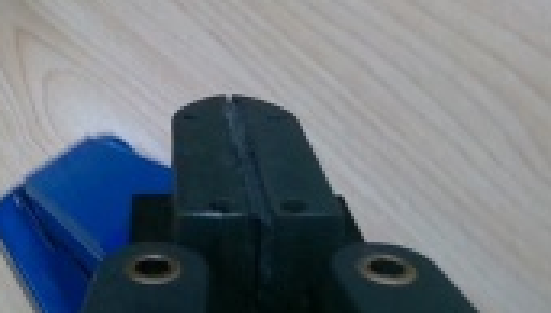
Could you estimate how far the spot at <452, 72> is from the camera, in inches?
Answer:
9.6 in.
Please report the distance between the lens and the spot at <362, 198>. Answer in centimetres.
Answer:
21.7 cm.
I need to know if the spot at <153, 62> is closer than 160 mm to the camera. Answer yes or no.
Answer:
No.
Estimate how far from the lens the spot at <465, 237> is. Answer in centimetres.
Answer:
20.9 cm.
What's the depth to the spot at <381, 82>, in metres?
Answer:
0.243 m.
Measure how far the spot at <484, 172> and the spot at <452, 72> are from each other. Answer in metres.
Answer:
0.041 m.
